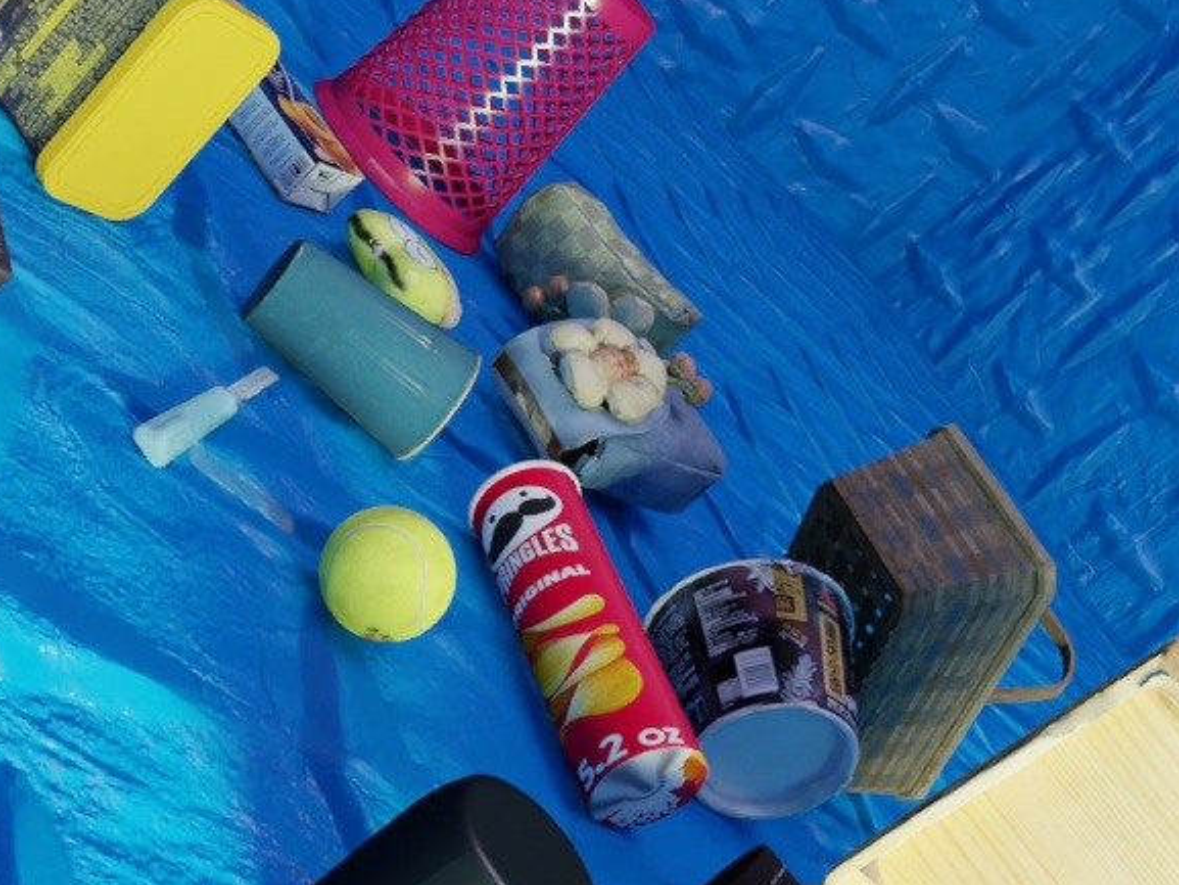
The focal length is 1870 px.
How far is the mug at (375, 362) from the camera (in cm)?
107.2
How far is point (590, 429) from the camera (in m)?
1.27
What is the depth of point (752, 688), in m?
1.08
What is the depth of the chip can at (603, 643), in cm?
104.7
